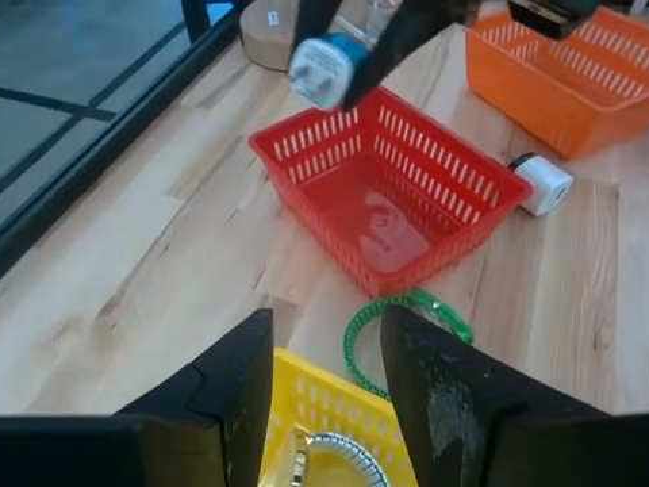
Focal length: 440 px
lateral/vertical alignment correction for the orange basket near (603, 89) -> right 259 millimeters; up 56 millimeters
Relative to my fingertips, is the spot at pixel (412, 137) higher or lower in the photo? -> higher
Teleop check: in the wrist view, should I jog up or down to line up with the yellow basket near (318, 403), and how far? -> down 85 millimeters
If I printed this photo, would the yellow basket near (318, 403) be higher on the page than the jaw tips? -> no
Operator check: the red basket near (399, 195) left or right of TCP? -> right
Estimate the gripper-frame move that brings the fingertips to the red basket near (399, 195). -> right 70 millimeters; down 21 millimeters; forward 230 millimeters
